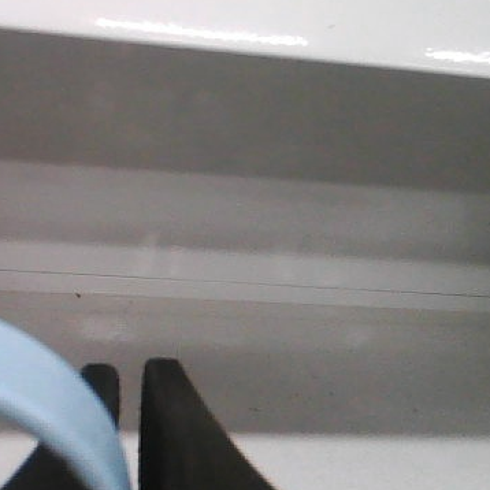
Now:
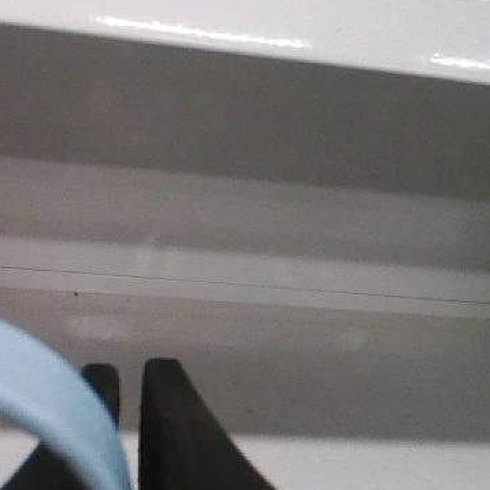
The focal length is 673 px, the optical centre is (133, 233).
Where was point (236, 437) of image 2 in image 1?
[236, 436]
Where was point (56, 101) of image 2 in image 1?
[54, 104]
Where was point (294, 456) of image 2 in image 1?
[300, 454]
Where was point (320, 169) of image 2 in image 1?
[320, 165]
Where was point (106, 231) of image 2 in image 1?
[107, 233]
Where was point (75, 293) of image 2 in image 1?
[78, 295]
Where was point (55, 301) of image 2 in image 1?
[57, 304]
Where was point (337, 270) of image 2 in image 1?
[339, 266]
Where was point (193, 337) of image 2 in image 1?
[196, 336]
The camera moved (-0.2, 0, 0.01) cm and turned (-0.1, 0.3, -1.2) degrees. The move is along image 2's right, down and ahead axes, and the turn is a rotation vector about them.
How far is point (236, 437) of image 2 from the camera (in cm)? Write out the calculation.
In image 1: (236, 436)
Lens distortion: small
With the camera's turn undone = (236, 436) rotated by (0.1, -0.3, 1.2) degrees = (228, 437)
Shift in x = 228 - 236 = -8 px, too small to triangulate
Depth ~ 46.5 cm
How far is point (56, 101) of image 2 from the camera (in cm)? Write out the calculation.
In image 1: (54, 104)
Lens distortion: small
With the camera's turn undone = (54, 104) rotated by (0.1, -0.3, 1.2) degrees = (53, 101)
Shift in x = 53 - 56 = -3 px, too small to triangulate
Depth ~ 53.9 cm
